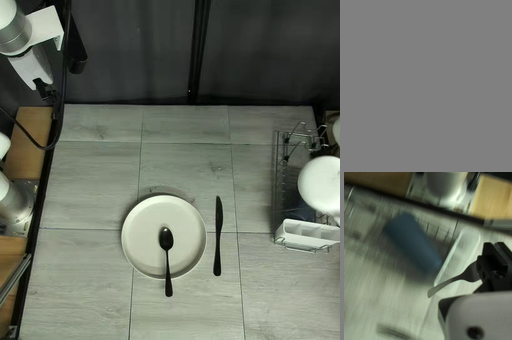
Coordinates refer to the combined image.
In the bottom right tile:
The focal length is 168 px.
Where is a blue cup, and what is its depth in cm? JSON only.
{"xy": [414, 245], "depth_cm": 35.1}
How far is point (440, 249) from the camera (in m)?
0.459
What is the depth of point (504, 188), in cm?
48.5
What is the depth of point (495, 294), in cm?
8.4
